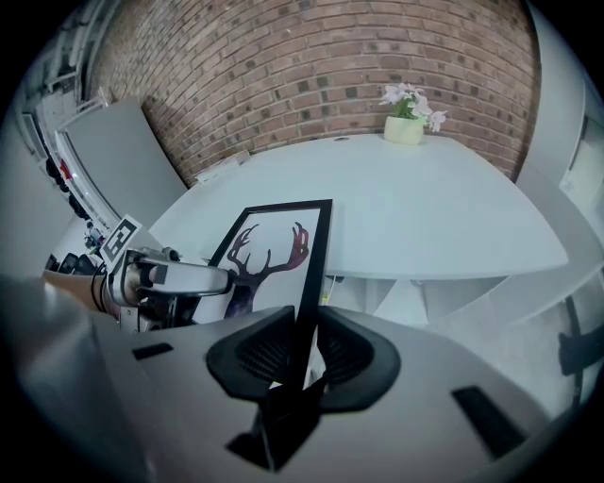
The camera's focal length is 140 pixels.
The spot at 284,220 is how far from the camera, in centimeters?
Around 18.5 cm.
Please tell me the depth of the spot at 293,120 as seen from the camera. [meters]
That's 0.514 m.
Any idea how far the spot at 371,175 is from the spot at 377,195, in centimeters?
I'd say 7.1 cm.
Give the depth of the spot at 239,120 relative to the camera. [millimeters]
Close to 532 mm.
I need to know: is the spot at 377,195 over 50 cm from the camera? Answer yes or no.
No
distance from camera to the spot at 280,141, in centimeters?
I'd say 59.5 cm.
